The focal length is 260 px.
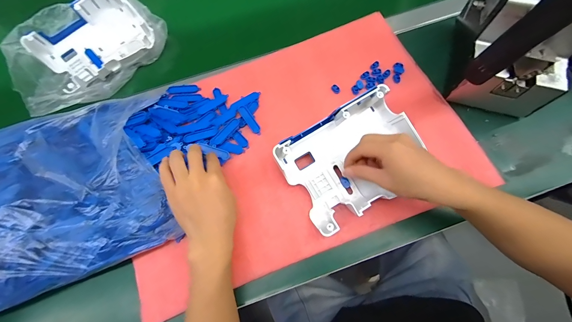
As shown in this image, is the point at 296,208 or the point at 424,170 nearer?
the point at 424,170

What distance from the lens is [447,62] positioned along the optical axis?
1.530 feet

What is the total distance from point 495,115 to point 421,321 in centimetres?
38.9

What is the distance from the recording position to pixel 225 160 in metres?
0.406

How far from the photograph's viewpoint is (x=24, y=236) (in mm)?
319

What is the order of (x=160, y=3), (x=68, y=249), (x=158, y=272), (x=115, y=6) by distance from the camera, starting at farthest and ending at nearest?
1. (x=160, y=3)
2. (x=115, y=6)
3. (x=158, y=272)
4. (x=68, y=249)

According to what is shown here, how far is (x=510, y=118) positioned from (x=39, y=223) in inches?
27.50

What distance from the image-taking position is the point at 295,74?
45.1 centimetres

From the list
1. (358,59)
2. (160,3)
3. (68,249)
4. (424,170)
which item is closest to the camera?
(424,170)

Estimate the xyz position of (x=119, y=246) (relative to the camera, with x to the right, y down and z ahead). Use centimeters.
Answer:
(-21.2, 10.8, 33.2)

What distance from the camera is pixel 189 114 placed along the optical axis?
1.418ft

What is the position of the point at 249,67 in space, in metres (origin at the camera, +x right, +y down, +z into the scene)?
(-0.065, -0.166, 0.462)

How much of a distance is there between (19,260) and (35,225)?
41 mm

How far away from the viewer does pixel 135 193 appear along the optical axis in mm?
371

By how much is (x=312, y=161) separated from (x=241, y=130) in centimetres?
12.9

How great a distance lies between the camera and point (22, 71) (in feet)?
1.596

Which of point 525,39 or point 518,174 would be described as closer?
point 525,39

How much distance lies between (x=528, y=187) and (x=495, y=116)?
121 mm

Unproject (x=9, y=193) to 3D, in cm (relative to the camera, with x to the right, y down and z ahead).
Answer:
(-35.7, 4.2, 33.8)

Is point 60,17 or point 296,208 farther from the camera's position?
point 60,17

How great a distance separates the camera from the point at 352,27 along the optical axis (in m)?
0.480

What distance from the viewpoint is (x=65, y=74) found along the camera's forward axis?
0.498 meters

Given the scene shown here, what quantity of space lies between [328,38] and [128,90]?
15.90 inches
